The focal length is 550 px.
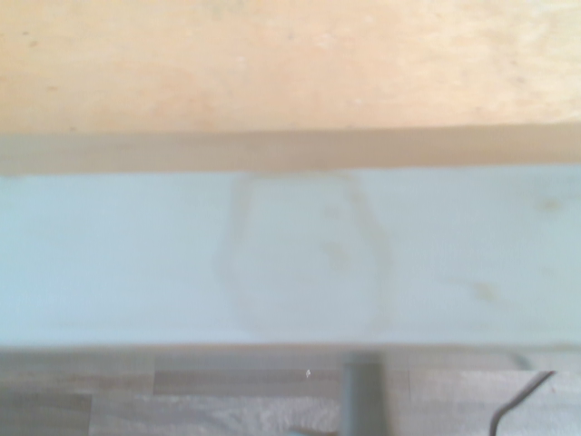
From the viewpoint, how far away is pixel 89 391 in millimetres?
865

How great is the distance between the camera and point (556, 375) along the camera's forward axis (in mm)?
822

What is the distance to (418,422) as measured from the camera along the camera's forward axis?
32.26 inches

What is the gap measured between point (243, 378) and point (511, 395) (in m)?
0.400

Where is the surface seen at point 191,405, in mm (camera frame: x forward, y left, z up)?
(848, 154, -294)

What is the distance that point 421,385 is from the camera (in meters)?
0.831

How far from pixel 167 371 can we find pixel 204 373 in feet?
0.193

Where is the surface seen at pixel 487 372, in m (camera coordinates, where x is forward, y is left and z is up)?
(0.834, -0.293, -0.239)

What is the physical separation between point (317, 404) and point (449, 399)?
19.7cm

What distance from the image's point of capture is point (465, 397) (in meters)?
0.823

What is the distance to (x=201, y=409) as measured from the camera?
0.846 metres

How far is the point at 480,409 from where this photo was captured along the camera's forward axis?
0.818m

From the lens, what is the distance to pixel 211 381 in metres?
0.855

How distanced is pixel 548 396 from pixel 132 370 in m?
0.626

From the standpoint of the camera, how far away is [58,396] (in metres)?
0.867

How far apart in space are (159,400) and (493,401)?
50.2cm

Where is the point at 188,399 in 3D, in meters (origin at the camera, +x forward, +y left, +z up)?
(0.851, 0.159, -0.285)

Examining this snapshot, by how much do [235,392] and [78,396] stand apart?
0.246 meters
